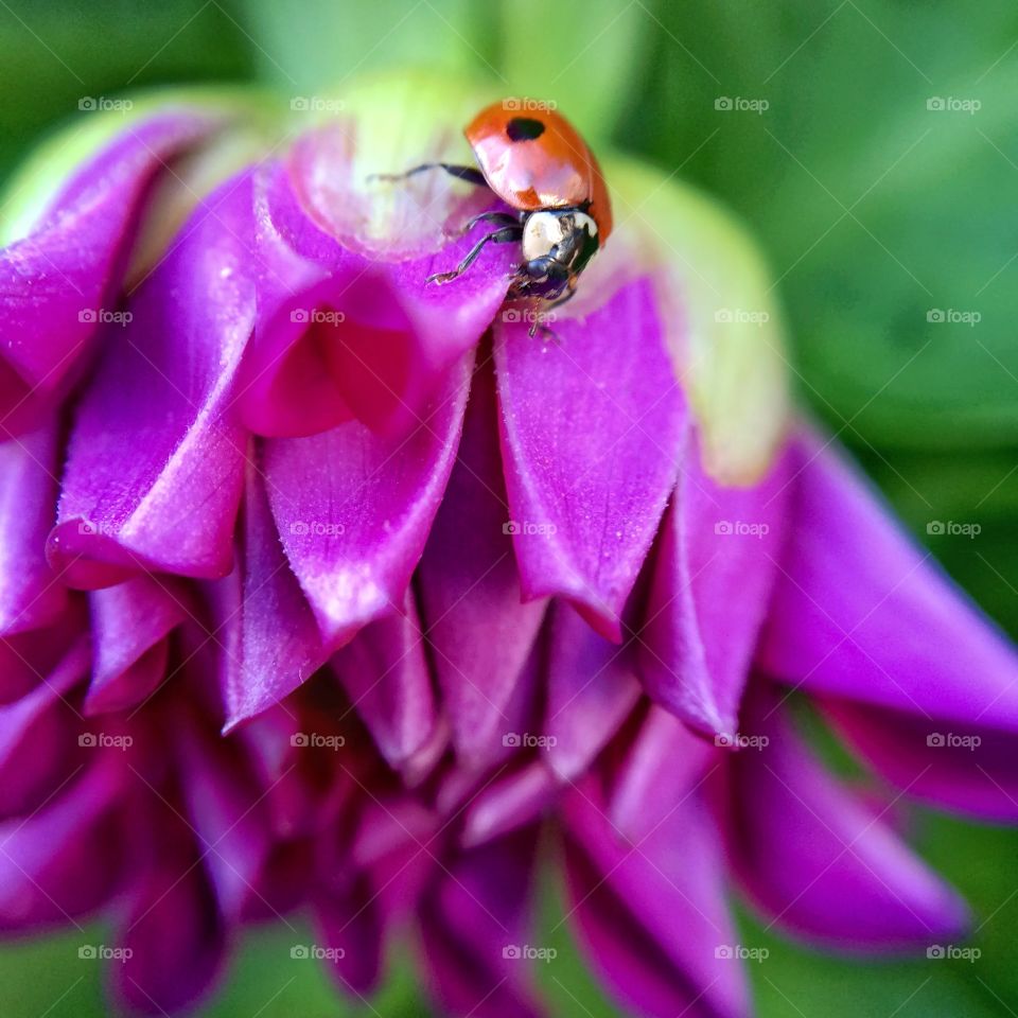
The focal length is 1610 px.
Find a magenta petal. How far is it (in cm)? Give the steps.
Pixel: (165, 414)
Endpoints: (118, 579), (232, 181)
Size in the image = √((232 − 118)² + (579 − 181)²) = 414 px
Real size ≈ 1.2 cm
Distance = focal length × real size ÷ size in the image = 1610 × 1.2 ÷ 414 = 4.7 cm
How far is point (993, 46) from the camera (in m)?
0.06
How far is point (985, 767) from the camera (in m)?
0.05
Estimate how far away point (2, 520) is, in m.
0.05
